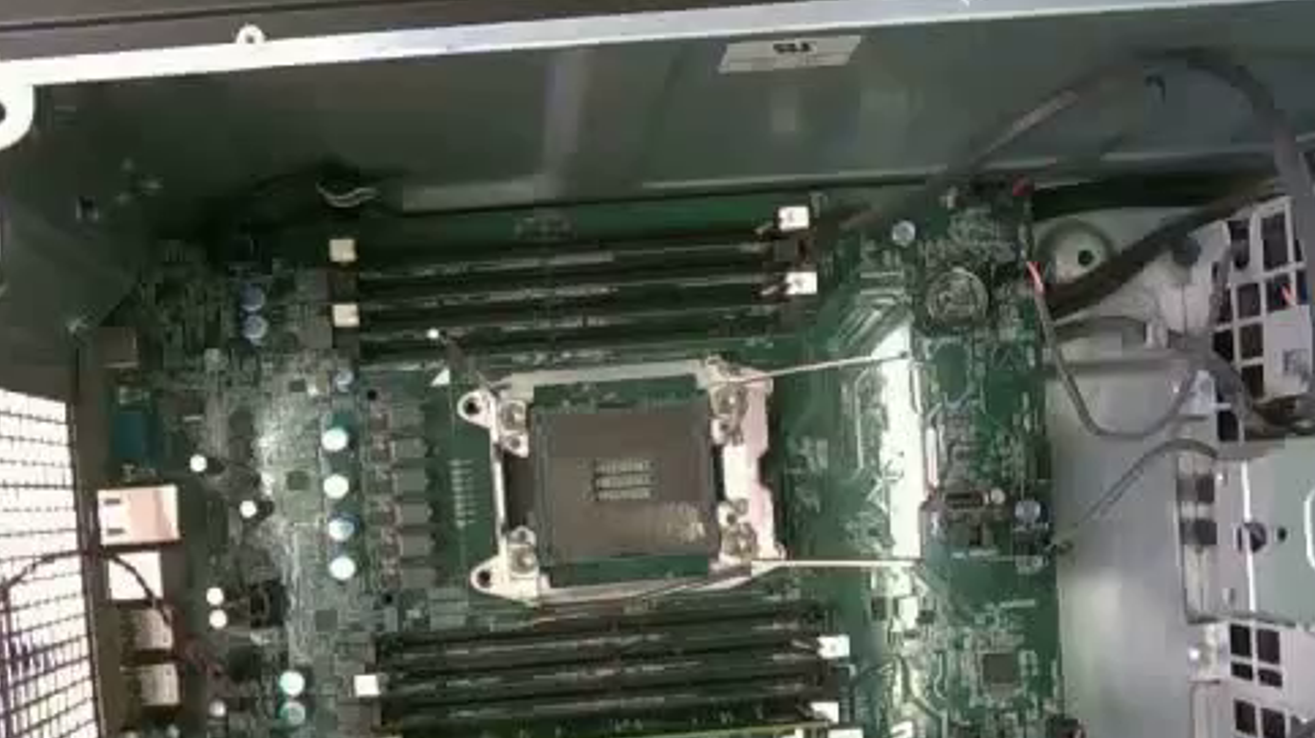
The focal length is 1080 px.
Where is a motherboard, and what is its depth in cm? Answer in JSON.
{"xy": [646, 502], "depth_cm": 35.6}
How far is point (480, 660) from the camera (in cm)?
35.6
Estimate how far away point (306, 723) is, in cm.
35.6
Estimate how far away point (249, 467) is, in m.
0.355
